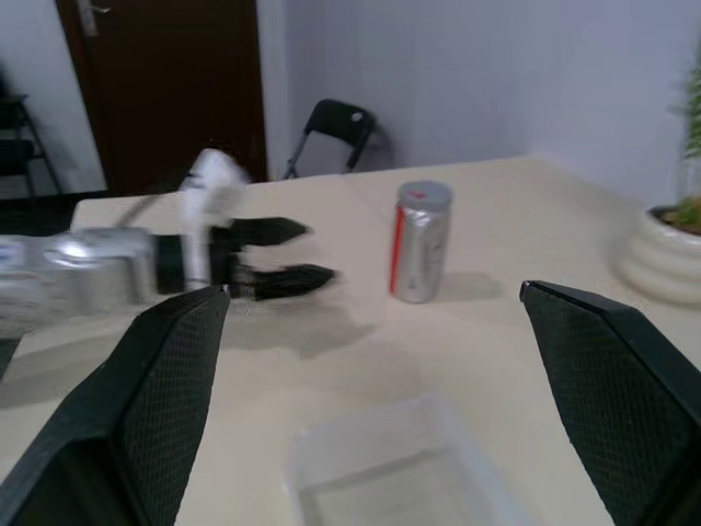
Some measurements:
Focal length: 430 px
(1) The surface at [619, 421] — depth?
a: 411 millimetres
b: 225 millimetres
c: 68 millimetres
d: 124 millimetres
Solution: c
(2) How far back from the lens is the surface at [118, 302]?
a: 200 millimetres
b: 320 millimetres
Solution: b
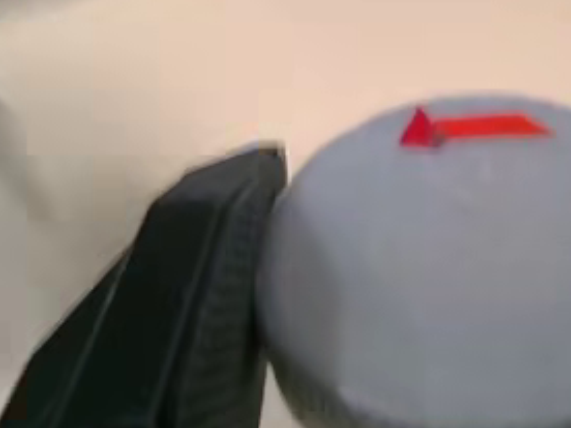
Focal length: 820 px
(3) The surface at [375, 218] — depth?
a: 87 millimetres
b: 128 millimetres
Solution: a
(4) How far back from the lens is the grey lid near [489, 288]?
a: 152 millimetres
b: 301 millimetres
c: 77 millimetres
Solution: c
